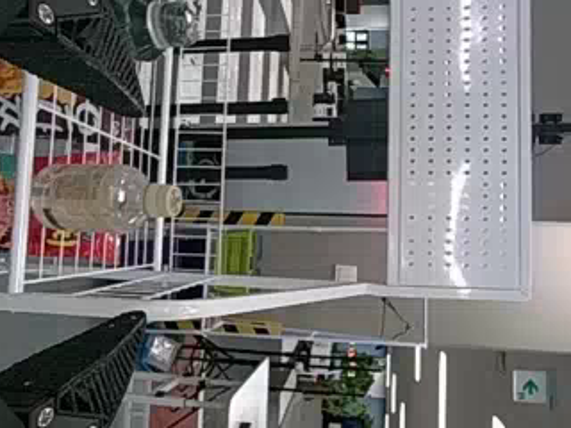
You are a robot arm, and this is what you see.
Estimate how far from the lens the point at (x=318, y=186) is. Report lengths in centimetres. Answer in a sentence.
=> The z-distance from the camera to the point at (x=318, y=186) is 227.7 cm.
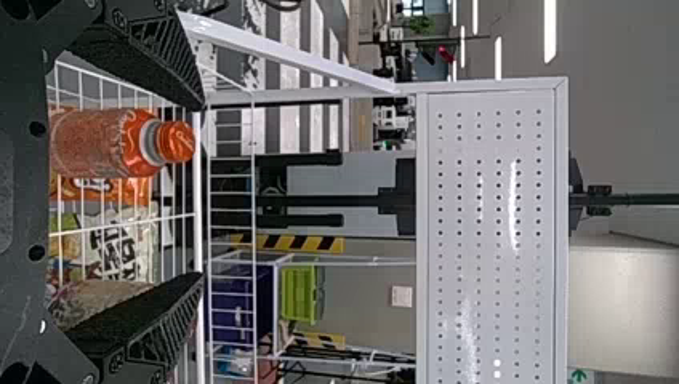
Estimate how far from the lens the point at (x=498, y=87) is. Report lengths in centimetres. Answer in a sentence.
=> The z-distance from the camera to the point at (x=498, y=87) is 45.1 cm.
